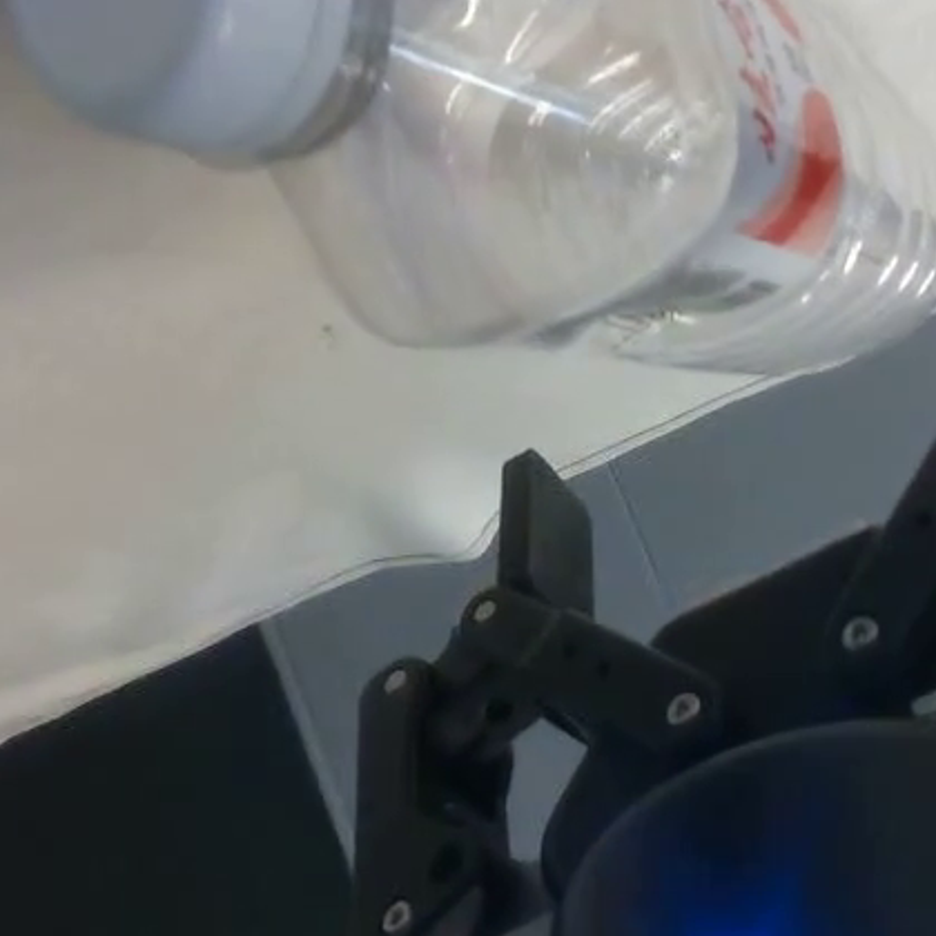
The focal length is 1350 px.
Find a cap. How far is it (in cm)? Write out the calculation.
Location: (215, 70)
Edge pixels: (36, 71), (337, 71)
Size in pixels = 337 − 36 = 301 px
Real size ≈ 2.9 cm
Depth = focal length × real size / size in pixels = 1350 × 2.9 / 301 = 13.0 cm
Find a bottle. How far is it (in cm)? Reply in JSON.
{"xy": [669, 172], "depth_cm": 17.8}
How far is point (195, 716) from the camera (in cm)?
127.2
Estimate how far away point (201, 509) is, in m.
0.465
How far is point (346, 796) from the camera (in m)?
1.436
